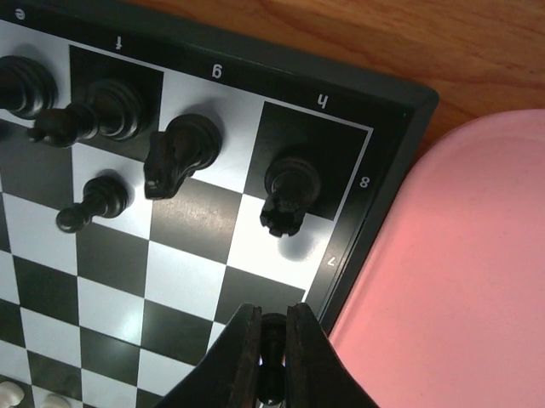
Report the depth value at the surface at (439, 366).
(1) 14.7 cm (2) 27.4 cm
(1) 14.7 cm
Measure how far the surface at (117, 41) and the surface at (201, 87) are from each other.
2.8 cm
what's the real distance the surface at (491, 337) to the surface at (108, 132)
(1) 31.0 cm (2) 16.3 cm (3) 59.2 cm (4) 113.1 cm
(2) 16.3 cm
